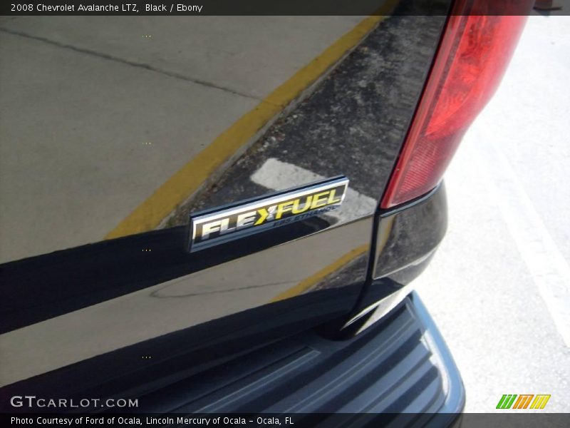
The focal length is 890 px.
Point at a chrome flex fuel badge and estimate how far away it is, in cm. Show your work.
Location: (264, 212)
Endpoints: (190, 235), (347, 187)
Span in pixels = sqrt((347 - 190)^2 + (235 - 187)^2) = 164 px
Physical span ≈ 13.5 cm
Depth = focal length * physical span / span in pixels = 890 * 13.5 / 164 = 73.3 cm
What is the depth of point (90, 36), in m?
0.652
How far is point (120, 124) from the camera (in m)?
0.659
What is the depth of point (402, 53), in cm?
75.3
